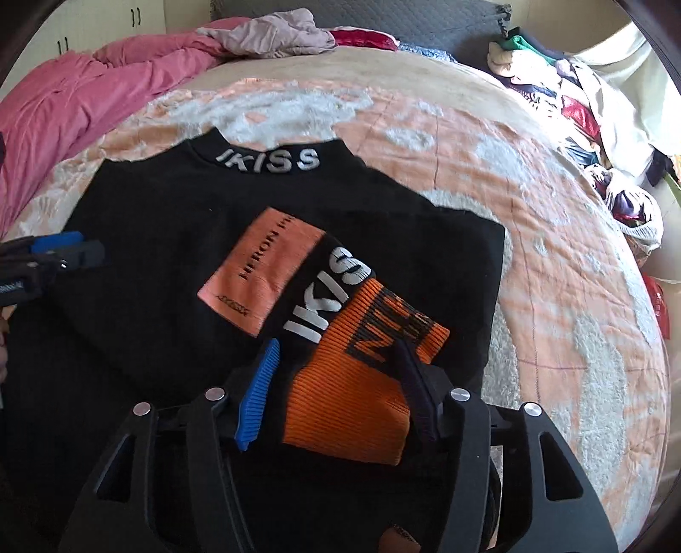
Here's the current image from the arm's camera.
Prompt: How far is the orange ribbed cuff near [362, 404] from me, looking through this camera? (Unit: metres)
Response: Estimated at 0.10 metres.

Prompt: Calculate the distance from pixel [131, 300] to the sweater near [161, 238]. (Unit: metres)
Response: Roughly 0.05 metres in a straight line.

Prompt: Distance, pixel [242, 404] to the orange ribbed cuff near [362, 404]? (Unit: metres)
Response: That's roughly 0.05 metres.

